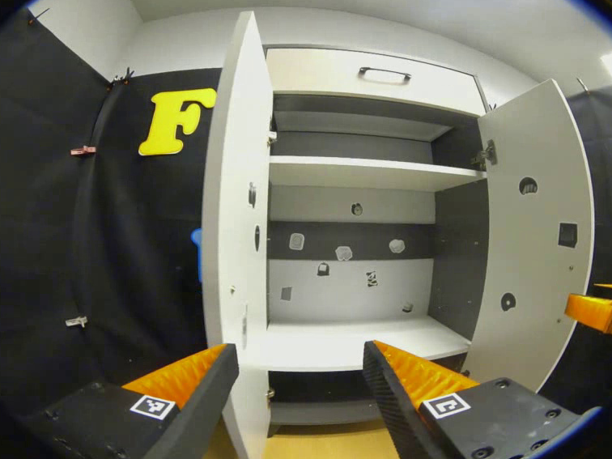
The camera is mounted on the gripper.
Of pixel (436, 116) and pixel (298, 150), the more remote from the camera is pixel (298, 150).
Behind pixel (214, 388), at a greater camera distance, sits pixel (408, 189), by 225 mm.
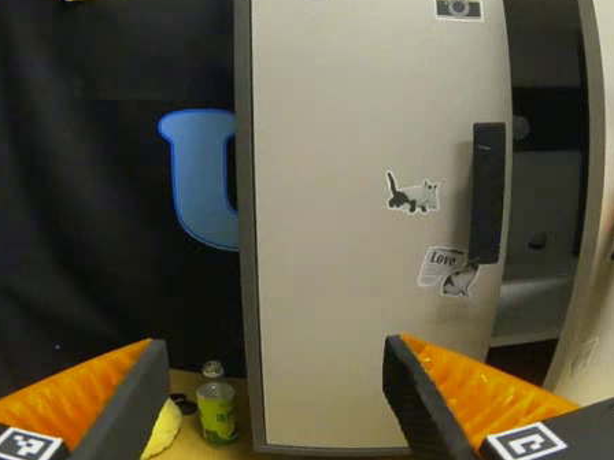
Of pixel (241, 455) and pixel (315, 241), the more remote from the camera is pixel (241, 455).
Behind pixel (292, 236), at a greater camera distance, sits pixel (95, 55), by 286 mm.
